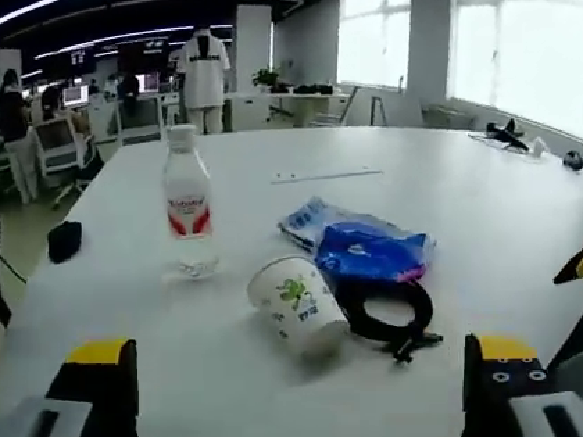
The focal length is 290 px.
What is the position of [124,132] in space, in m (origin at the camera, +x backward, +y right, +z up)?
(-2.268, -1.528, 0.769)

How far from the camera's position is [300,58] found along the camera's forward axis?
5.56 metres

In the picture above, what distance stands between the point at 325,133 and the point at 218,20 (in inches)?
225.81

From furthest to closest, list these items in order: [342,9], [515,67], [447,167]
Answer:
[342,9] > [515,67] > [447,167]

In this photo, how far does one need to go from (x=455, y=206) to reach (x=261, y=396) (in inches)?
20.43

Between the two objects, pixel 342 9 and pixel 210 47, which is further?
pixel 342 9

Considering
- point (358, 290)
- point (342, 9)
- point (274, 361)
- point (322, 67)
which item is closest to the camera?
point (274, 361)

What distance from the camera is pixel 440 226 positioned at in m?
0.46

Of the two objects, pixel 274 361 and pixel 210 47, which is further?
pixel 210 47

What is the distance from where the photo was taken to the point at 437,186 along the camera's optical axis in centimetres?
62.7

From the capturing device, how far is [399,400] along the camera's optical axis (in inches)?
7.70

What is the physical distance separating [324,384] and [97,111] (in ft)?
15.73

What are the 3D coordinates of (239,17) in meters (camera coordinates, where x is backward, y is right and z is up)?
(-4.896, -1.106, 4.100)

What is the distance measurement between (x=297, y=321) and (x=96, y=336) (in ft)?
0.71

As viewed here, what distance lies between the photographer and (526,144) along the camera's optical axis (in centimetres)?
128.0

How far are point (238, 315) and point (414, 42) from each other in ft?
11.77

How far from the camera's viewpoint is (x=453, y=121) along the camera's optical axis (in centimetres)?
219.4

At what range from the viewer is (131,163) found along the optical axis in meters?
0.78

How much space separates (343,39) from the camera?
4.13 m

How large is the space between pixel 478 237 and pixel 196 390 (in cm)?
46.2

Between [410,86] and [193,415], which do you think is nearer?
[193,415]

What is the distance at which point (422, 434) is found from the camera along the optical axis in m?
0.16

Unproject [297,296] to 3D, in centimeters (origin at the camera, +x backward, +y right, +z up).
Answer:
(-23.6, 0.5, -6.4)
